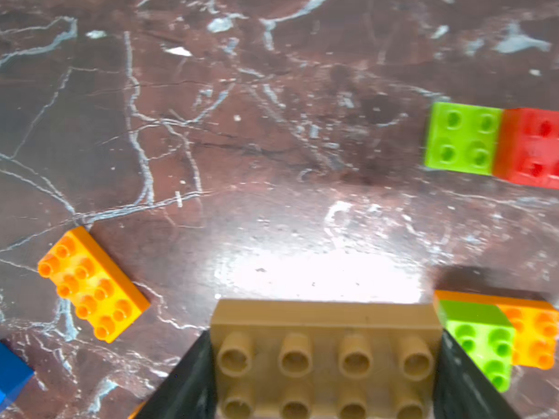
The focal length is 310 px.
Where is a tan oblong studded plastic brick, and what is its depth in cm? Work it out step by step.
Location: (343, 361)
Edges: (215, 361), (435, 366)
Size in pixels = sqrt((435 - 215)^2 + (366 - 361)^2) = 220 px
Real size ≈ 5.9 cm
Depth = focal length * real size / size in pixels = 310 * 5.9 / 220 = 8.3 cm
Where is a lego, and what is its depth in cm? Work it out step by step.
Location: (92, 282)
Edges: (56, 244), (128, 326)
Size in pixels = sqrt((128 - 56)^2 + (326 - 244)^2) = 109 px
Real size ≈ 6.3 cm
Depth = focal length * real size / size in pixels = 310 * 6.3 / 109 = 17.9 cm
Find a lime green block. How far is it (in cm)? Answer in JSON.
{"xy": [463, 133], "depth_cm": 15.6}
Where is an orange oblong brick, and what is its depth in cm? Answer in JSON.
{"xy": [533, 317], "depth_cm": 16.7}
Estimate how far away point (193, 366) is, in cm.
7.7
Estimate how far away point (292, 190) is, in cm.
17.9
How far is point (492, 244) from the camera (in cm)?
17.4
